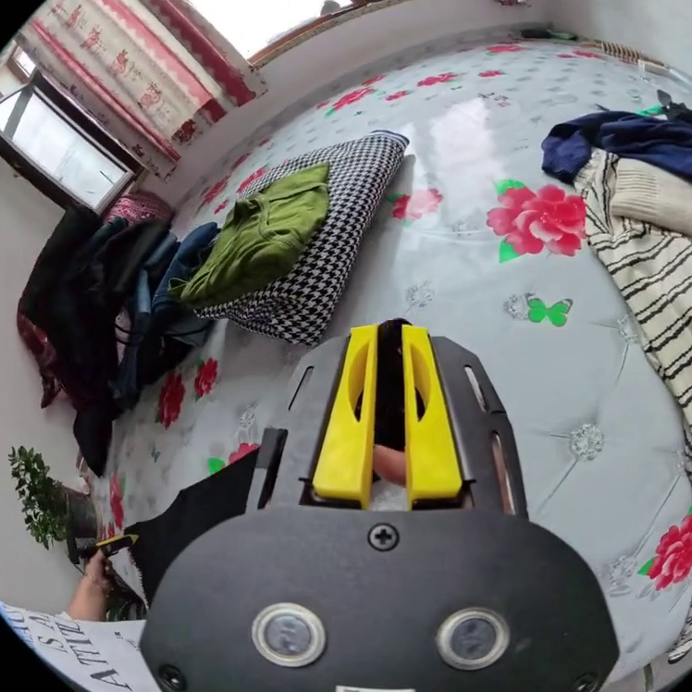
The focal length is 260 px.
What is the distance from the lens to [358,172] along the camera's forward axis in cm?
42.4

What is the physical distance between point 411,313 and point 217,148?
6.780 ft

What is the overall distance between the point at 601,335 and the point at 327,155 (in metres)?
0.615

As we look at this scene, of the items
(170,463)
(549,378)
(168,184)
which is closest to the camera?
(549,378)

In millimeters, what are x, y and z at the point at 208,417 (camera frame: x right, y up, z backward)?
(-312, -162, -537)

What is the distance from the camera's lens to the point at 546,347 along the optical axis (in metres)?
0.253

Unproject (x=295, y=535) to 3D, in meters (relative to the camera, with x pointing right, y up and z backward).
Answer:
(-0.012, -0.041, -0.048)

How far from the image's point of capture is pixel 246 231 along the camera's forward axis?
0.406 m

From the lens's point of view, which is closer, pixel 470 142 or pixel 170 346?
pixel 470 142

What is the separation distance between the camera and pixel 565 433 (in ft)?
0.689

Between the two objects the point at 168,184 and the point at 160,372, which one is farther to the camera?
the point at 168,184

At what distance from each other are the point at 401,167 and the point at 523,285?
1.397 feet

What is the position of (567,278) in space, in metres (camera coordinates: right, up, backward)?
(0.297, 0.090, -0.260)

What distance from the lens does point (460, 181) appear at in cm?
41.8

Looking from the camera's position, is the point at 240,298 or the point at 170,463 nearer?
the point at 240,298

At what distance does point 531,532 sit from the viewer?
0.131ft

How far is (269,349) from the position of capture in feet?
1.647

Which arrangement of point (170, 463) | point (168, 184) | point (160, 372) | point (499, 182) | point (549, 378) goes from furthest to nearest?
point (168, 184), point (160, 372), point (170, 463), point (499, 182), point (549, 378)

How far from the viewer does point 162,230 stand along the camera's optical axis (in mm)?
584

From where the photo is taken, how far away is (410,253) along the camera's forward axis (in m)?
0.410

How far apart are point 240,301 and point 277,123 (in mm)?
1713

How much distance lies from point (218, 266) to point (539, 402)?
52.3cm

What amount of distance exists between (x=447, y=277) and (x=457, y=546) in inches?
14.62
